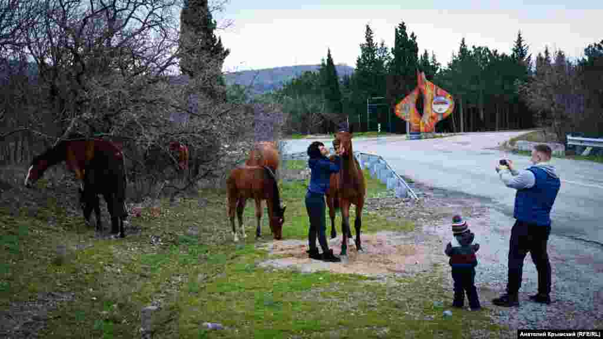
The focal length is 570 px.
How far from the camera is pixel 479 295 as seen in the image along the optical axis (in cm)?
788

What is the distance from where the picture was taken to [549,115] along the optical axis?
110ft

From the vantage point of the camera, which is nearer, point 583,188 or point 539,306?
point 539,306

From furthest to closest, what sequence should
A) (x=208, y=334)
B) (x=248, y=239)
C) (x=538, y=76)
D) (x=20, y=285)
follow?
(x=538, y=76)
(x=248, y=239)
(x=20, y=285)
(x=208, y=334)

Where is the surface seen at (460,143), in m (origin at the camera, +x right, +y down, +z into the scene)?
(11.83, -1.90, 42.38)

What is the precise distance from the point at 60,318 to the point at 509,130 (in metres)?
73.0

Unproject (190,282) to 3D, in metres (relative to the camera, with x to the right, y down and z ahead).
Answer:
(-1.84, 1.88, 9.45)

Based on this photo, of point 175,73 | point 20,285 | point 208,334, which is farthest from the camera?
point 175,73

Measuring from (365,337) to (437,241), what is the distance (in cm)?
565

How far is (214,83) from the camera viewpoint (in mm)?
18219

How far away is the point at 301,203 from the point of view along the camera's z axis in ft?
62.0

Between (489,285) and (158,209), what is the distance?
393 inches

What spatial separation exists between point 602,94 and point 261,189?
2475cm

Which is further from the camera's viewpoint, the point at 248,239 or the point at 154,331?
the point at 248,239

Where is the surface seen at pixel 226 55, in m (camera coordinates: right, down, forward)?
(-2.82, -4.29, 21.39)

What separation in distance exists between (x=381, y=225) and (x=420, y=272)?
461cm

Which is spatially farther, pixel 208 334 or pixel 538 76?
pixel 538 76

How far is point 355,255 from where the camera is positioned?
33.7ft

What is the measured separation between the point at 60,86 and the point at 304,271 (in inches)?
358

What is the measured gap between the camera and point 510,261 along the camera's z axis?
7.57 meters

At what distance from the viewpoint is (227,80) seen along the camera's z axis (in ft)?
62.3

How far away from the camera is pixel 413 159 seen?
31.1m

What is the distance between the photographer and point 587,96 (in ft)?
101
